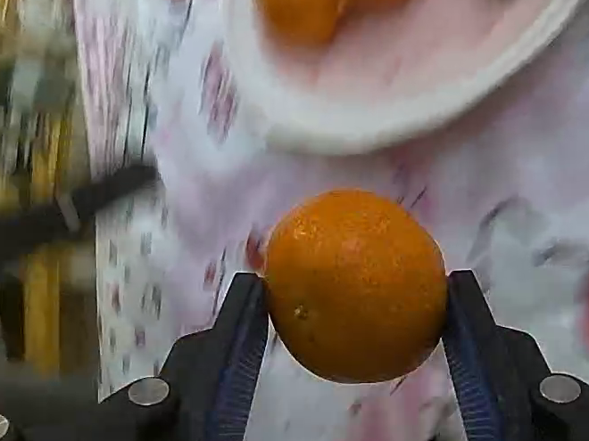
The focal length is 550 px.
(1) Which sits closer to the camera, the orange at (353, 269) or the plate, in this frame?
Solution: The orange is closer to the camera.
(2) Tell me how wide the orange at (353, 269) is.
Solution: That'd be about 1.5 inches.
